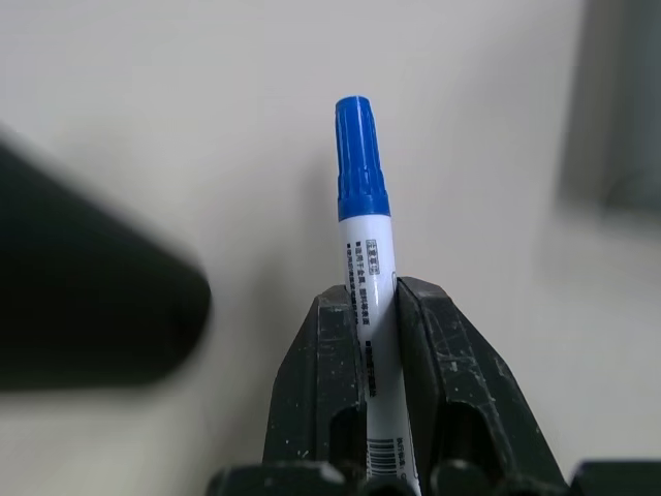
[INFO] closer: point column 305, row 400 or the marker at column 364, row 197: Point column 305, row 400
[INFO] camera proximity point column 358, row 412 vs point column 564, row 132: Point column 358, row 412
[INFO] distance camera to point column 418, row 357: 7.3 cm
